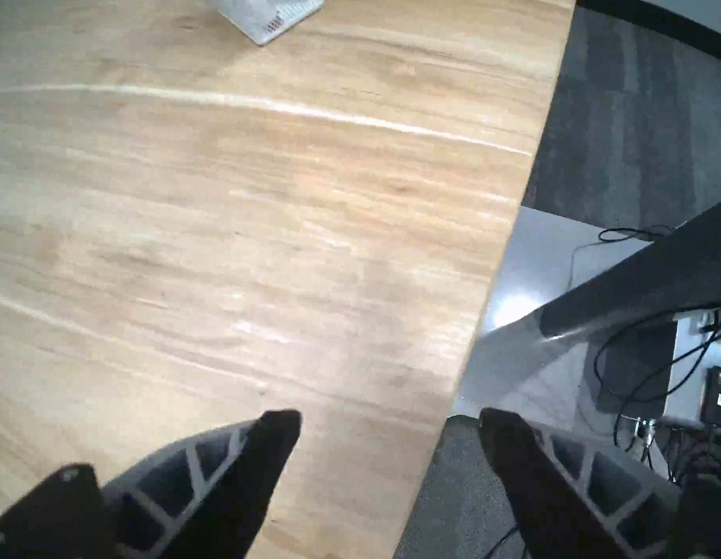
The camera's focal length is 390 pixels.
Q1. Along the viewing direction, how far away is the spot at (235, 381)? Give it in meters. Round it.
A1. 0.24 m, roughly.

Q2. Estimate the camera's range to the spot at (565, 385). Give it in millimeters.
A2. Approximately 825 mm.

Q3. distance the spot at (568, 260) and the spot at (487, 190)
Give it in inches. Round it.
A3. I'd say 31 in.

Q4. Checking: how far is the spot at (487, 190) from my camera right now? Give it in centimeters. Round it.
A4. I'd say 26 cm.

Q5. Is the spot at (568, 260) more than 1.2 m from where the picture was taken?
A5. no

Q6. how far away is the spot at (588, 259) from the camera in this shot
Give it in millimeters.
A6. Estimated at 899 mm.

